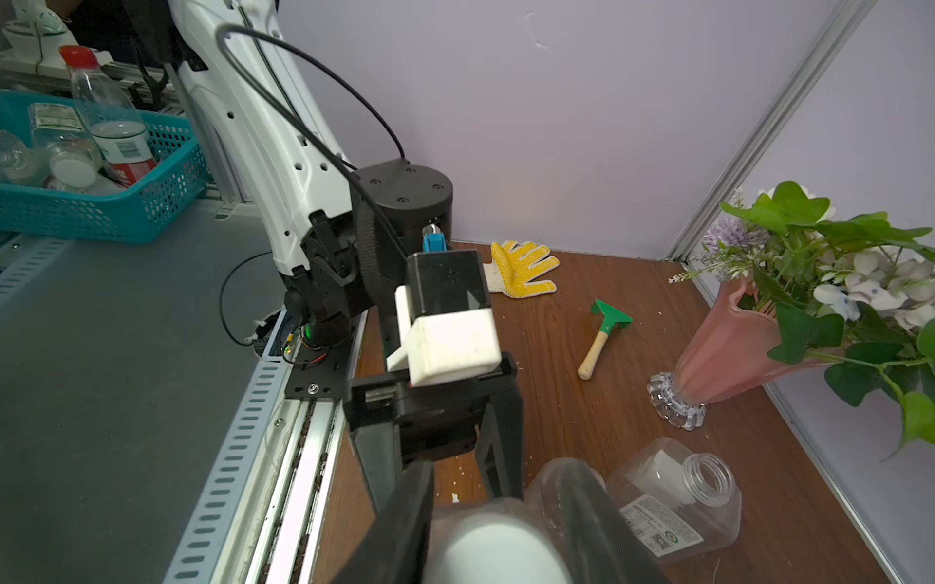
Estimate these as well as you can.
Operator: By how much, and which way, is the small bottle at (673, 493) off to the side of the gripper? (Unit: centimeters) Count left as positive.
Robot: -17.8
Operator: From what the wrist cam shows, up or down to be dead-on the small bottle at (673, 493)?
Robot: down
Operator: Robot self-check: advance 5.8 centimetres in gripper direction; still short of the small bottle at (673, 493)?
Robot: yes
